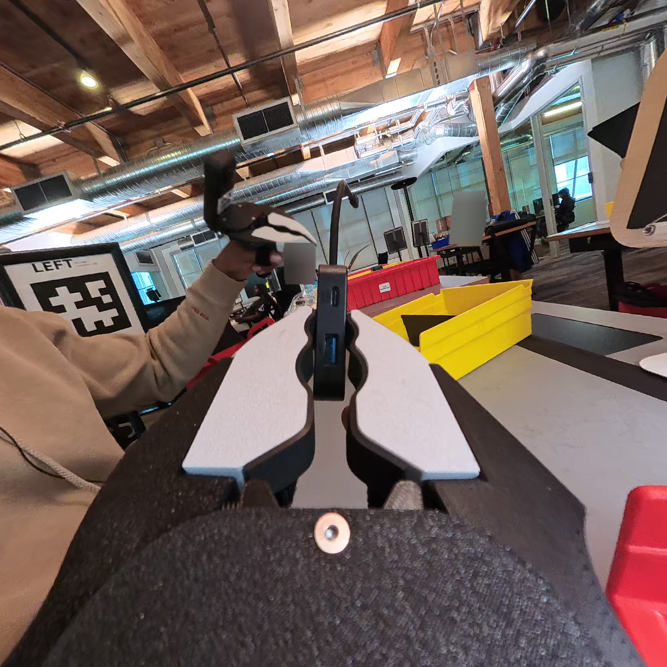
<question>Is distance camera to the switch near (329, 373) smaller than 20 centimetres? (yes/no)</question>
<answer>Yes</answer>
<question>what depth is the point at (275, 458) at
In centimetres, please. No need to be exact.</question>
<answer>Its depth is about 7 centimetres.</answer>
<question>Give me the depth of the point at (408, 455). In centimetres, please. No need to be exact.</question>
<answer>Close to 7 centimetres.</answer>
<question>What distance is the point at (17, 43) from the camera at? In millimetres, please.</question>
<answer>It's 2349 millimetres away.</answer>
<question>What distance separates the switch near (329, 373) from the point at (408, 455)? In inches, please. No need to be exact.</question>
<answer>My estimate is 2 inches.</answer>
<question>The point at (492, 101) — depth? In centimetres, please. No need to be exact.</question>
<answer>Maybe 390 centimetres.</answer>
